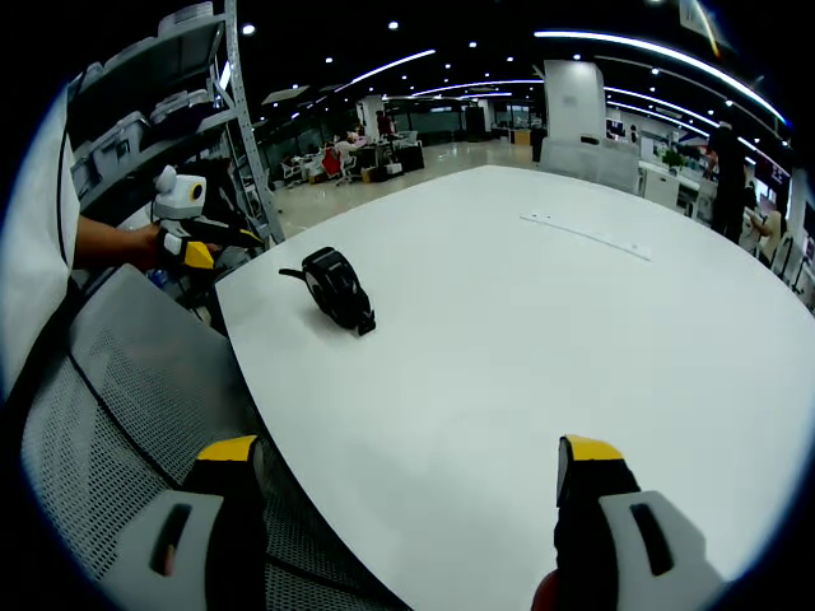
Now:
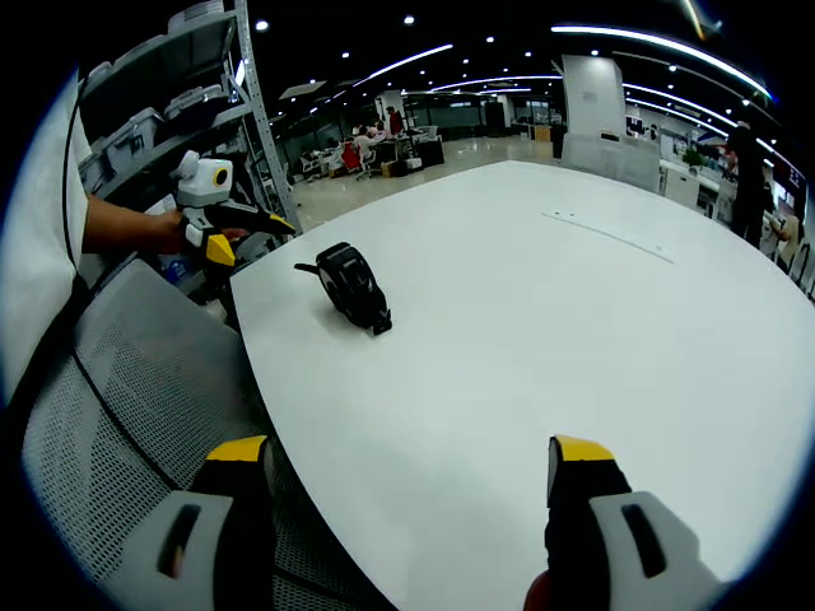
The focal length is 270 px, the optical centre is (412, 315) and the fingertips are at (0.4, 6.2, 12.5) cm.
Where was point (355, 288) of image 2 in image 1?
[340, 290]
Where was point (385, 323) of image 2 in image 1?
[369, 323]
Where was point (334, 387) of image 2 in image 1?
[322, 386]
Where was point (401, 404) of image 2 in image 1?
[387, 400]
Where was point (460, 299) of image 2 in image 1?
[441, 300]
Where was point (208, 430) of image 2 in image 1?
[201, 431]
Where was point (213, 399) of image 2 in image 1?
[204, 400]
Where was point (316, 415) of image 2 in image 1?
[306, 413]
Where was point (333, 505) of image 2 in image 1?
[328, 501]
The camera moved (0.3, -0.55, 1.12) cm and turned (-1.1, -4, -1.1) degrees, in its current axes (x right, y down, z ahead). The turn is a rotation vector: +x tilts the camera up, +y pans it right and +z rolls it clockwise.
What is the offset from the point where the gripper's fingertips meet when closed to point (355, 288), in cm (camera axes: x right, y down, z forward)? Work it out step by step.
In image 1: (340, 290)
Lens distortion: small
With the camera's turn undone = (340, 290) rotated by (1.1, 4, 1.1) degrees = (360, 284)
Parallax in x = 360 - 355 = 5 px, too small to triangulate
Estimated depth: about 27.3 cm
Right of the camera = (x - centre x) * depth / focal length = (355 - 412) * 27.3 / 270 = -5.8 cm
Down from the camera = (y - centre y) * depth / focal length = (288 - 315) * 27.3 / 270 = -2.7 cm
Offset = (right, down, depth) - fingertips = (-5.8, -2.7, 27.3) - (0.4, 6.2, 12.5) = (-6.2, -8.9, 14.8) cm
Between the fingers? no
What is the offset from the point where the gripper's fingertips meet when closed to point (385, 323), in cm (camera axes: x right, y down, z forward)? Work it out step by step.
In image 1: (369, 323)
Lens distortion: small
With the camera's turn undone = (369, 323) rotated by (1.1, 4, 1.1) degrees = (388, 317)
Parallax in y = 317 - 323 = -6 px, too small to triangulate
Estimated depth: about 29.1 cm
Right of the camera = (x - centre x) * depth / focal length = (385 - 412) * 29.1 / 270 = -2.9 cm
Down from the camera = (y - centre y) * depth / focal length = (323 - 315) * 29.1 / 270 = 0.9 cm
Offset = (right, down, depth) - fingertips = (-2.9, 0.9, 29.1) - (0.4, 6.2, 12.5) = (-3.3, -5.3, 16.6) cm
Between the fingers? no
